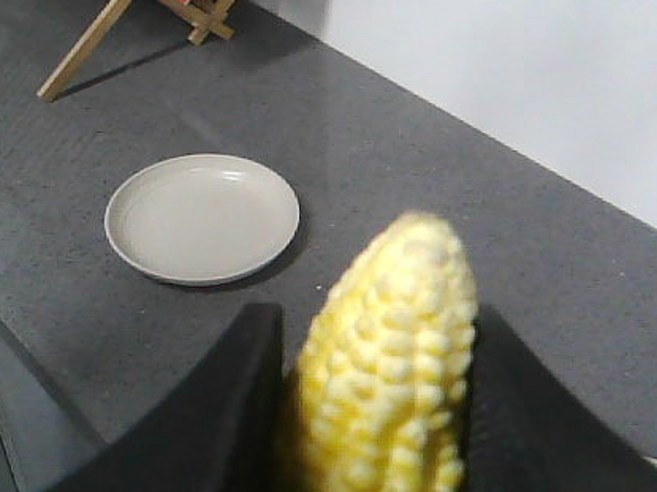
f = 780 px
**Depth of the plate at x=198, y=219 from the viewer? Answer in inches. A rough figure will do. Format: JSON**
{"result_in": 32}

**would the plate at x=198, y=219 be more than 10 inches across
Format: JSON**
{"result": false}

